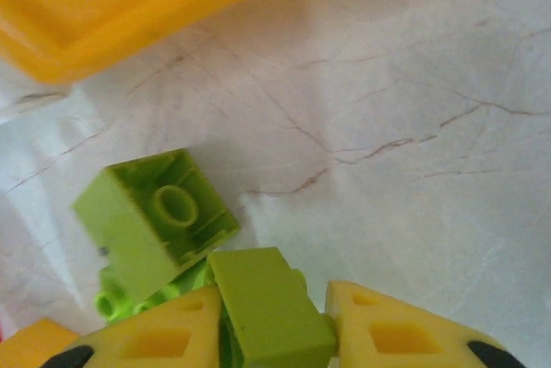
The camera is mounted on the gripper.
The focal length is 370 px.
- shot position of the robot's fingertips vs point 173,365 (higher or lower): Higher.
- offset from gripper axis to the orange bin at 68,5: Left: 4.1cm; up: 6.8cm.
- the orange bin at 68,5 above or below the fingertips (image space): Above.
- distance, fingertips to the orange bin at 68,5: 8.0cm.
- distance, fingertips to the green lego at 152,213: 3.9cm.
